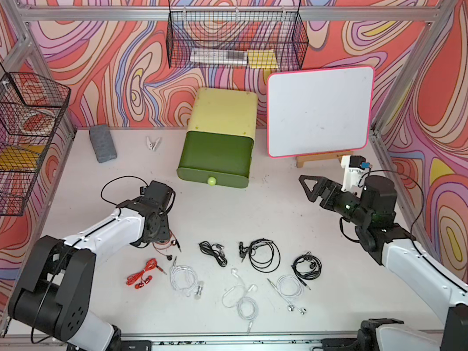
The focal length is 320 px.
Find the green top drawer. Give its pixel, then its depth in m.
(218, 158), 0.940 m
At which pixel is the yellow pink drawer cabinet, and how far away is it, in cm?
(217, 110), 97.3 cm
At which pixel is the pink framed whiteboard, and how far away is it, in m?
(316, 111), 1.027 m
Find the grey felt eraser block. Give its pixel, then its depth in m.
(101, 136), 1.166 m
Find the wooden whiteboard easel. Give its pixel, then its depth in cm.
(299, 160), 107.6 cm
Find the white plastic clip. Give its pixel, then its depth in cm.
(150, 146), 114.2 cm
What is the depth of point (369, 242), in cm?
63.7
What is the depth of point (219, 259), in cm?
89.3
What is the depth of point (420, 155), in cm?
100.9
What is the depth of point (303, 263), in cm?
89.5
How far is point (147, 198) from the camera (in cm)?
74.1
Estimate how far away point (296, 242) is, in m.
0.934
